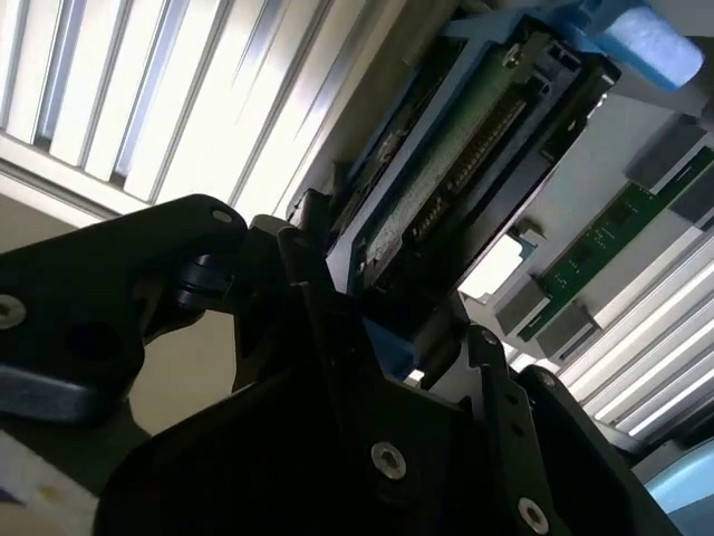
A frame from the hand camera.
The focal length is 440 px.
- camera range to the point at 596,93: 0.078m
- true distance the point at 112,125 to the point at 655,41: 0.245m
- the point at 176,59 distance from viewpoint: 0.216m
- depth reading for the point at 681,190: 0.210m
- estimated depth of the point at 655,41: 0.065m
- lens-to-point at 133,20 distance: 0.207m
